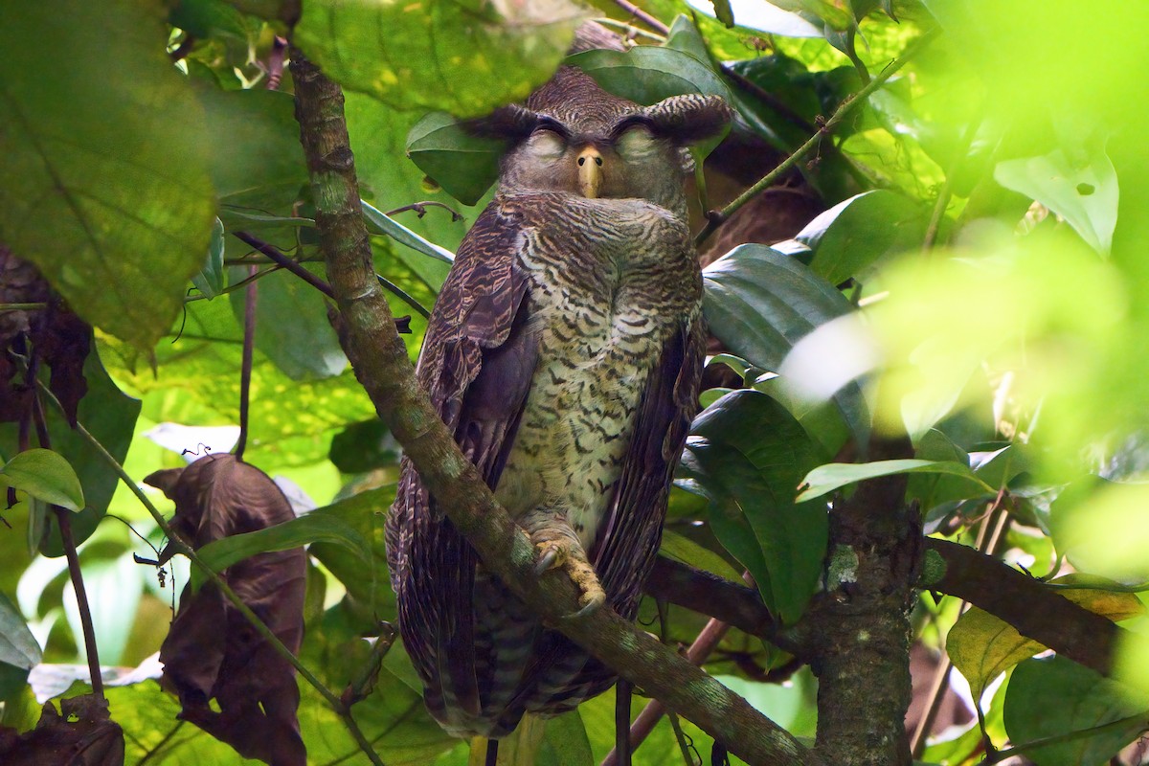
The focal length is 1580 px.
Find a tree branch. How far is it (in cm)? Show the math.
Position in the image: (811, 142)
Edge pixels: (694, 242), (933, 33)
Apparent size = sqrt((933 - 694)^2 + (242 - 33)^2) = 317 px
True size: about 19.5 cm
Distance from the camera = focal length * true size / apparent size = 1580 * 19.5 / 317 = 97.2 cm
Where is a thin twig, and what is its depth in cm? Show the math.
Position in the image: (70, 548)
Edge pixels: (33, 355), (101, 696)
Apparent size = sqrt((101 - 33)^2 + (696 - 355)^2) = 348 px
True size: about 21.0 cm
Distance from the camera = focal length * true size / apparent size = 1580 * 21.0 / 348 = 95.3 cm
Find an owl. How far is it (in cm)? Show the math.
Position in the image: (556, 394)
Edge pixels: (483, 734), (620, 100)
Apparent size = sqrt((620 - 483)^2 + (734 - 100)^2) = 649 px
True size: about 42.5 cm
Distance from the camera = focal length * true size / apparent size = 1580 * 42.5 / 649 = 103.5 cm
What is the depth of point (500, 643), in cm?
105.1
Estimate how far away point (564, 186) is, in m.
1.139
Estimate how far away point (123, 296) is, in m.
0.536
